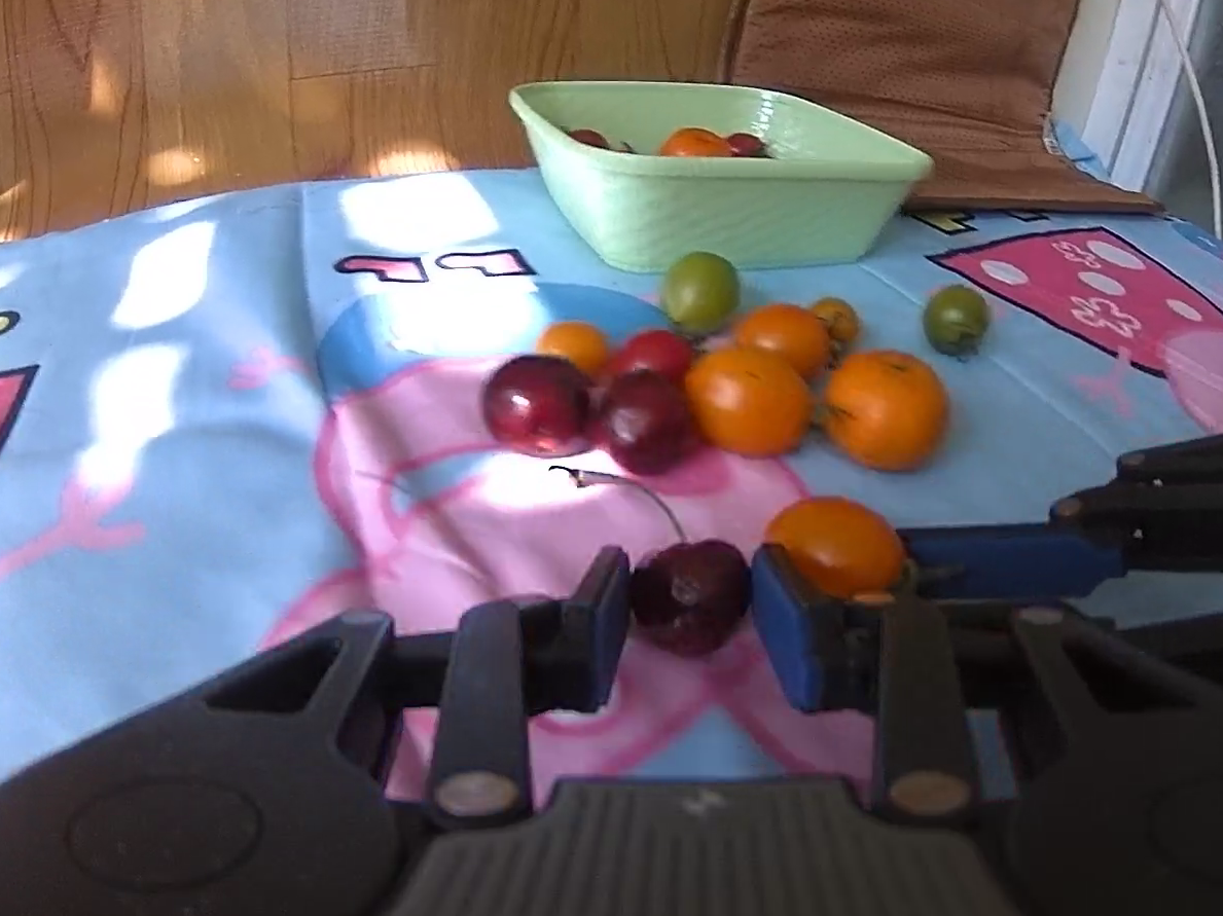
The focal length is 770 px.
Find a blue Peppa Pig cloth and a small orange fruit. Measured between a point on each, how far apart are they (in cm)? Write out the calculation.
Blue Peppa Pig cloth: at (155, 443), depth ≈ 18.0 cm
Small orange fruit: at (887, 401), depth ≈ 21.2 cm
Gap in the image plane ≈ 21.0 cm
Depth gap = 21.2 - 18.0 = 3.2 cm
Straight-line distance = sqrt(gap in the image plane^2 + depth gap^2) = sqrt(21.0^2 + 3.2^2) = 21.2 cm
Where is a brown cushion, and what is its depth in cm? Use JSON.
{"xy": [898, 2], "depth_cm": 51.0}
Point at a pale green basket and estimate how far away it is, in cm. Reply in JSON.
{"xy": [818, 202], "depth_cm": 31.2}
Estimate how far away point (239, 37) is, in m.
0.336
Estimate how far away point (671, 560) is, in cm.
14.8
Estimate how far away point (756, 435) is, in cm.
21.2
